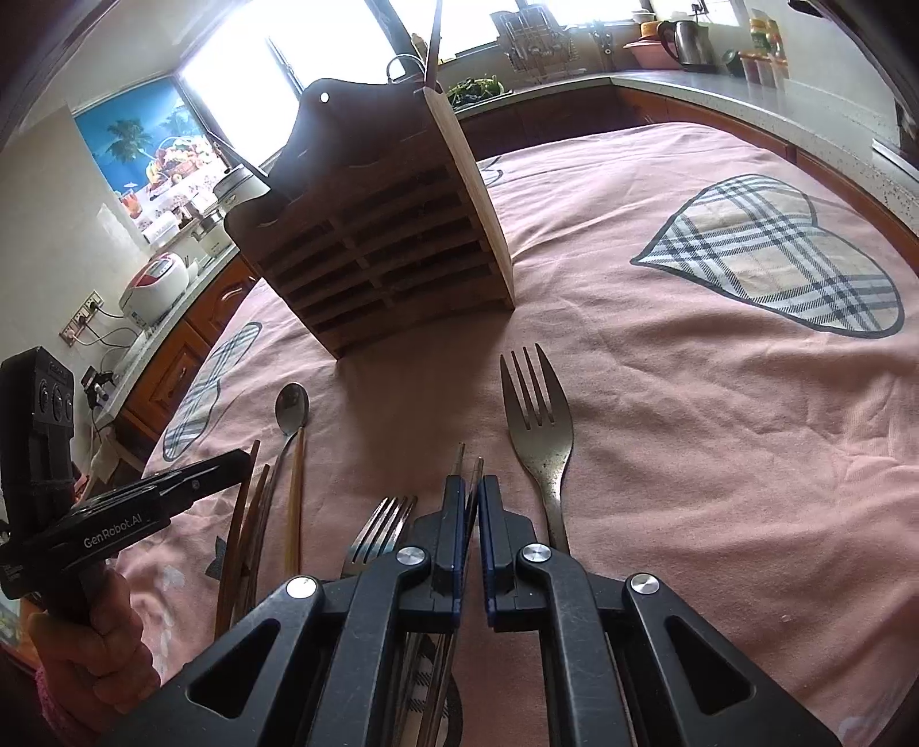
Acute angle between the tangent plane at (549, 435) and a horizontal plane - 3°
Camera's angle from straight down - 48°
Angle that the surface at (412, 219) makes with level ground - 90°
